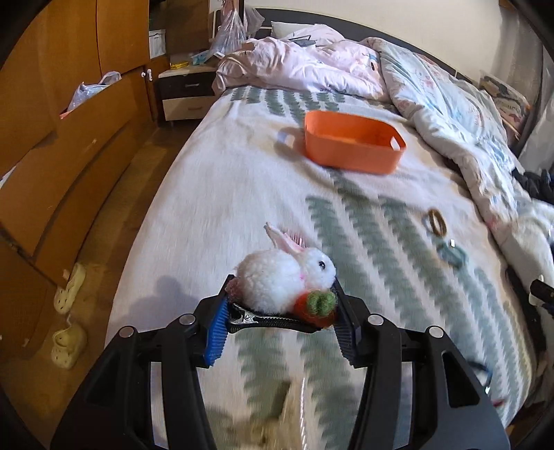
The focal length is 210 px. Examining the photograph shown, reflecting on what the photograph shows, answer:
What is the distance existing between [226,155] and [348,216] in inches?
9.48

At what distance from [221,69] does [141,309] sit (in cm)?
88.5

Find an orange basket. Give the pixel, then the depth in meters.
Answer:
[353, 145], 0.329 meters

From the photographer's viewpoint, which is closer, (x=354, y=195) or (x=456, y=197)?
(x=354, y=195)

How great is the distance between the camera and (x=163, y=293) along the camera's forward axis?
209 mm

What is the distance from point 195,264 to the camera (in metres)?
0.232

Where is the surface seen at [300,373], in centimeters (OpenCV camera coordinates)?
(2.2, 14.3, 17.2)

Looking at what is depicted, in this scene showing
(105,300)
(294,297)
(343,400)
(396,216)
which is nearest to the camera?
(294,297)

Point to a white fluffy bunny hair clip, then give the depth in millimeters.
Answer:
(284, 280), 95 millimeters

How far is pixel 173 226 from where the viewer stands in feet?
0.887

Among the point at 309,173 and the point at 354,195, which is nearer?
the point at 354,195

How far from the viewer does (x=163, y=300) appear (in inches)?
7.98

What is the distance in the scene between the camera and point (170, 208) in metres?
0.296

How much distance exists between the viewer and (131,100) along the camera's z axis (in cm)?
68.9

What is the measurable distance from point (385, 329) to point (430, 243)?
290mm

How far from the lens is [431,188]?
0.374 m

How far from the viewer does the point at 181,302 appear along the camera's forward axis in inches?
7.97

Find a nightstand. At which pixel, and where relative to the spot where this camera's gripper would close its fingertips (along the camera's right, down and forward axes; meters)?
(184,93), offset (-0.605, -0.886, 0.962)

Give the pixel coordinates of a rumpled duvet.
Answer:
(450,111)

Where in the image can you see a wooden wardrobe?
(69,138)

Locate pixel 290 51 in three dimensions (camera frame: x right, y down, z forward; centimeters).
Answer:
(4.6, -65.3, 60.1)

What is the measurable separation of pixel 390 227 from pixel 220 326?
0.984ft
